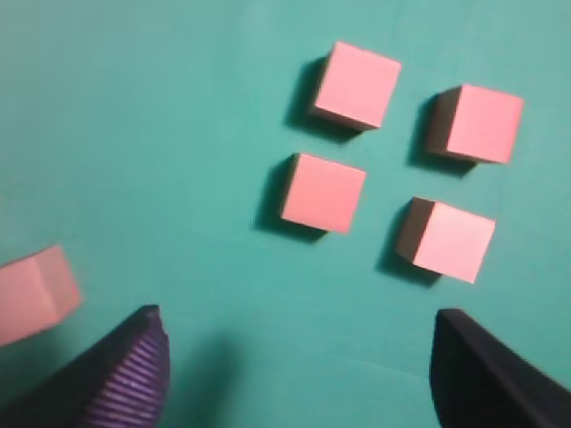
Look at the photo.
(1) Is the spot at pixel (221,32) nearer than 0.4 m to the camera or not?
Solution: Yes
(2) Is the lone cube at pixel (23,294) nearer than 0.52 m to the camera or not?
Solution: Yes
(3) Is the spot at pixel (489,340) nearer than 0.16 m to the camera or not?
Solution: Yes
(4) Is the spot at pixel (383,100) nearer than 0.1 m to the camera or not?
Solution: No
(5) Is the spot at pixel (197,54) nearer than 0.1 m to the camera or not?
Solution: No
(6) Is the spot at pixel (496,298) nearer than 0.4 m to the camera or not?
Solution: Yes
